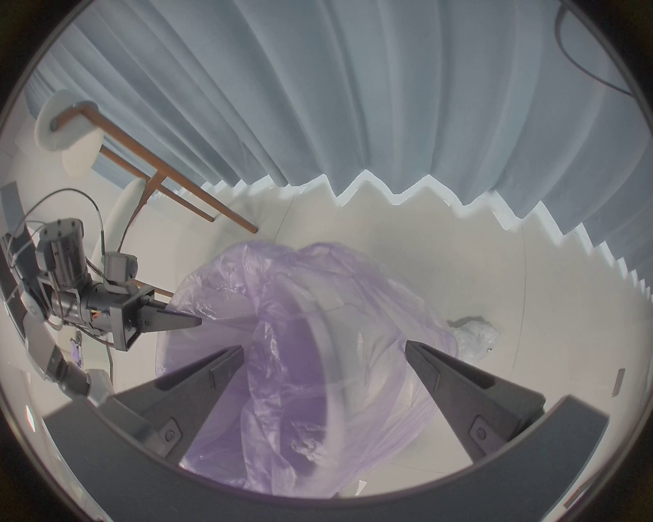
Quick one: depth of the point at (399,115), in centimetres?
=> 26.8 centimetres
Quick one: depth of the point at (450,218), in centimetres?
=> 44.0 centimetres
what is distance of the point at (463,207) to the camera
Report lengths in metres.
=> 0.434 metres
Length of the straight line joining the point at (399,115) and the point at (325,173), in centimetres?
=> 25.5 centimetres
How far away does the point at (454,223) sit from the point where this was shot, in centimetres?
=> 43.2 centimetres
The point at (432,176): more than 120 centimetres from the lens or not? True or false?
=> false
